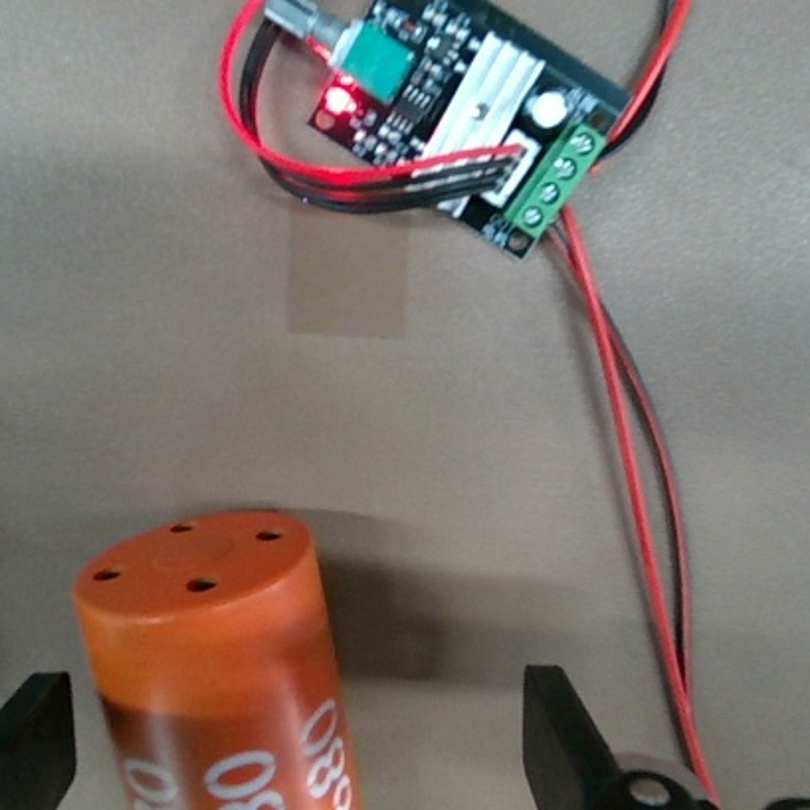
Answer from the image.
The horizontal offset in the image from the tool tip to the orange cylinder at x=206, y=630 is 1.4 cm left.
